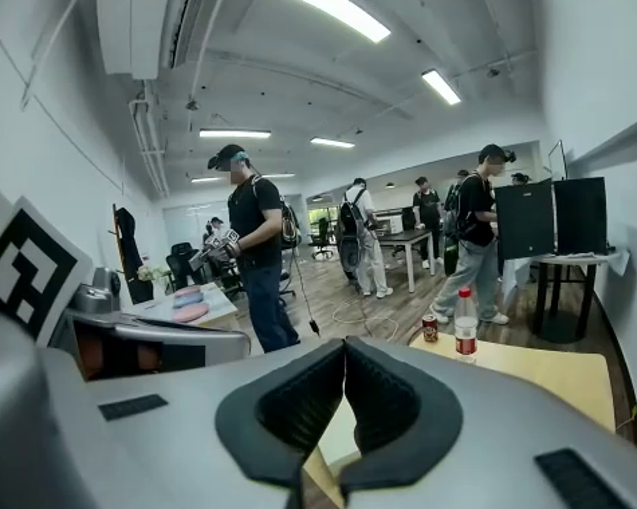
What's the z-distance of the point at (466, 131) from the camera?
Answer: 3.20 metres.
How far away does the point at (264, 114) sit from the point where this was shot?
Answer: 3.73 metres.
which one closer to camera, the point at (362, 239) or the point at (212, 184)?
Answer: The point at (362, 239).
Which of the point at (373, 272) and the point at (353, 284) is at the greater distance from the camera?
Answer: The point at (353, 284).
Tell me how far into the scene the point at (472, 64) sits, measured from the camera.
Answer: 1.79 metres.
